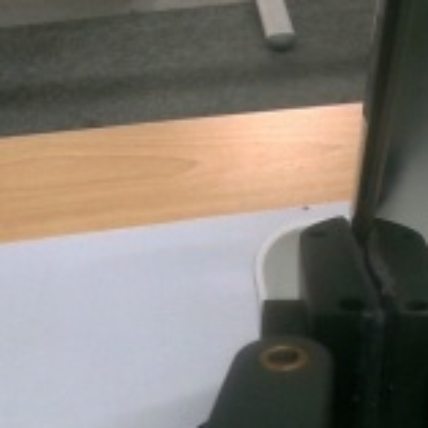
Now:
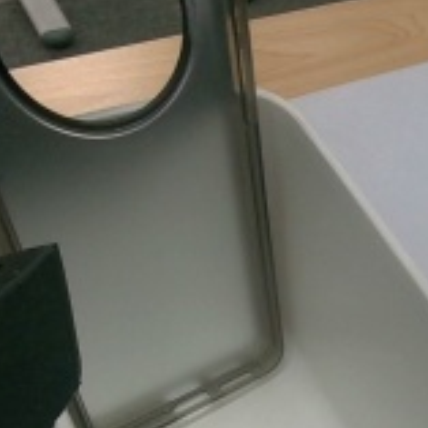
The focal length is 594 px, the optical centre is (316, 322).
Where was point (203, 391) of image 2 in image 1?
out of view
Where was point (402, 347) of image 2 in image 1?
out of view
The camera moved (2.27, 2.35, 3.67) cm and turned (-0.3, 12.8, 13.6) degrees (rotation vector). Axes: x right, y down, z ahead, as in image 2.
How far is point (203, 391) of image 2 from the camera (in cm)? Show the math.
In image 1: out of view, so can't triangulate
Depth by eye ~ 22.5 cm
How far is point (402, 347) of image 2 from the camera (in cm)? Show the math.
In image 1: out of view, so can't triangulate
Depth by eye ~ 17.1 cm
